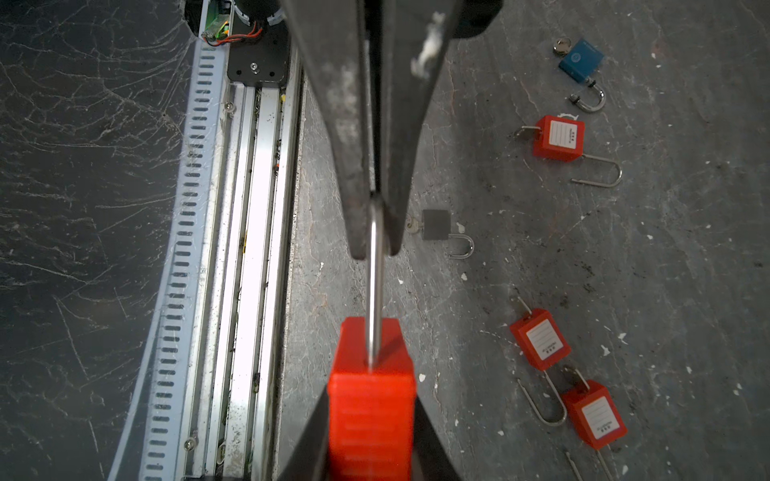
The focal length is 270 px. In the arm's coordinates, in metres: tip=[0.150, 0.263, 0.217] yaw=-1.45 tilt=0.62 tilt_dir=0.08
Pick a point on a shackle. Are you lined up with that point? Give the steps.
Shackle: at (376, 287)
Where the gripper would land if lowered vertically: (364, 395)
Error right in the picture ≈ 0.002 m
Error up in the picture ≈ 0.035 m
Picture right, in the arm's axes = (cos(yaw), sin(yaw)) = (cos(-1.45), sin(-1.45)) = (0.121, -0.993)
Picture up, in the arm's axes = (-sin(yaw), cos(yaw)) = (0.993, 0.121)
Move = error right · picture right + error up · picture up = 0.002 · (0.121, -0.993) + 0.035 · (0.993, 0.121) = (0.035, 0.002) m
Goal = tip + move = (0.150, 0.263) + (0.035, 0.002) = (0.185, 0.265) m
Length of the move = √(0.035² + 0.002²) = 0.035 m
Lined up (within 0.02 m)? 0.035 ≥ 0.02, so no
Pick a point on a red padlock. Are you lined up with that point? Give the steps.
Red padlock: at (369, 354)
Where the gripper would land if lowered vertically: (364, 395)
Error right in the picture ≈ 0.000 m
Error up in the picture ≈ 0.020 m
Picture right, in the arm's axes = (cos(yaw), sin(yaw)) = (cos(-1.45), sin(-1.45)) = (0.121, -0.993)
Picture up, in the arm's axes = (-sin(yaw), cos(yaw)) = (0.993, 0.121)
Move = error right · picture right + error up · picture up = 0.000 · (0.121, -0.993) + 0.020 · (0.993, 0.121) = (0.020, 0.002) m
Goal = tip + move = (0.150, 0.263) + (0.020, 0.002) = (0.170, 0.265) m
Length of the move = √(0.020² + 0.002²) = 0.02010 m
Lined up (within 0.02 m)? 0.02010 ≥ 0.02, so no
